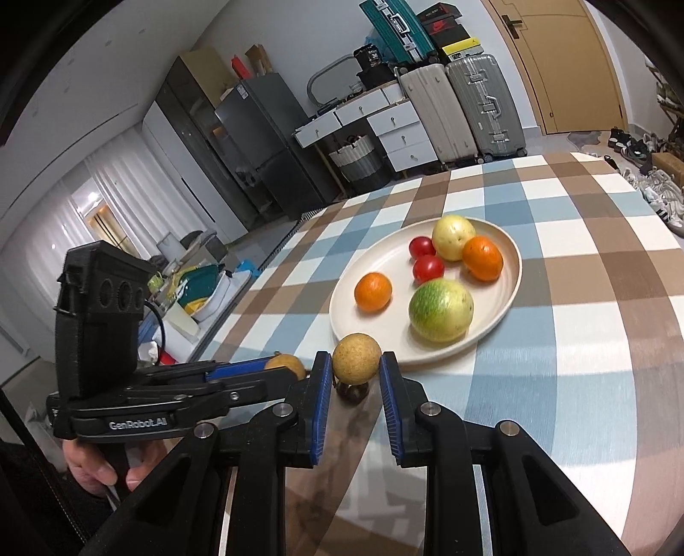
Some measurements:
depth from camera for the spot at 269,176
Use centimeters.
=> 216 centimeters
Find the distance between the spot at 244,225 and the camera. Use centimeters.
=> 296 centimeters
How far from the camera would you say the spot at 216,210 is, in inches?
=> 113 inches
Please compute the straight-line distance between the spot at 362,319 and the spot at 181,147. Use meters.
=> 3.36 meters
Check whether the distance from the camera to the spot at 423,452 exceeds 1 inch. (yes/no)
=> yes
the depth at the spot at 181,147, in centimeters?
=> 223 centimeters
